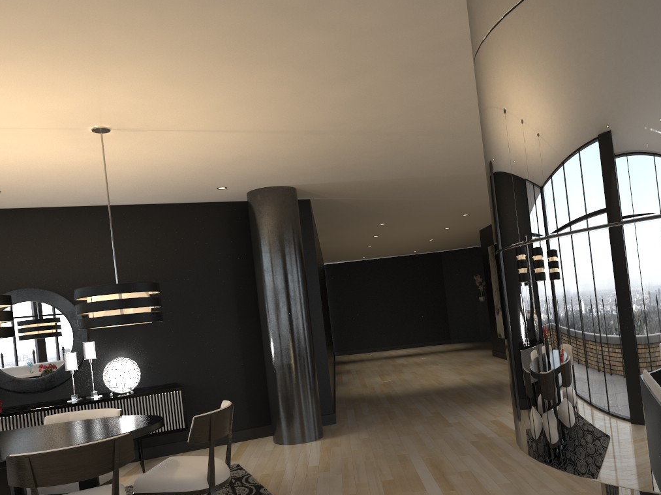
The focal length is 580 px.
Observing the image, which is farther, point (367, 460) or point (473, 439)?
point (473, 439)

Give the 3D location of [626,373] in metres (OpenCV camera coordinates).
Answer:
(0.66, 0.28, 1.25)

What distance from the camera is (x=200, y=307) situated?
6.39 m

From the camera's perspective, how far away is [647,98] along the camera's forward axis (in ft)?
4.07

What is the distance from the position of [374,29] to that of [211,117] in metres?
1.41

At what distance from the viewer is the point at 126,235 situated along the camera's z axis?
6215mm

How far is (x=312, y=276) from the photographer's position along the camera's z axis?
22.7 feet

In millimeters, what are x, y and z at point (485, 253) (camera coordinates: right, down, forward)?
(3278, 131, 12257)

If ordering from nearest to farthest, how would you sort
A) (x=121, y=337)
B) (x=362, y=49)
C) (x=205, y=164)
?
(x=362, y=49) → (x=205, y=164) → (x=121, y=337)

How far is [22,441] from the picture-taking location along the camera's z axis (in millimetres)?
3452

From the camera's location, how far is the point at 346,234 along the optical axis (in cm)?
1078

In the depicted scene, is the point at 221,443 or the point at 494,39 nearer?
the point at 494,39

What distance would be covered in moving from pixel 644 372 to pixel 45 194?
5.44m

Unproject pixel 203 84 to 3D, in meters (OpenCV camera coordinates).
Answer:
(-0.73, -0.93, 3.42)

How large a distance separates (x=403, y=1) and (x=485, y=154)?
1291 mm

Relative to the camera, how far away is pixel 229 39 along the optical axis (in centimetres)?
293

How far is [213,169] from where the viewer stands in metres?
5.25

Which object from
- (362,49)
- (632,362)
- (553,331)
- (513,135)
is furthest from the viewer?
(362,49)

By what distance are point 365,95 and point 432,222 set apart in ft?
22.3

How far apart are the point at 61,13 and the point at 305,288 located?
4.07 metres

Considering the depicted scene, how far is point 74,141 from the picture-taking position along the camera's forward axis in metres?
4.13

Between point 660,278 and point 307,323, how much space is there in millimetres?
5092

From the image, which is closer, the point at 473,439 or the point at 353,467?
the point at 353,467
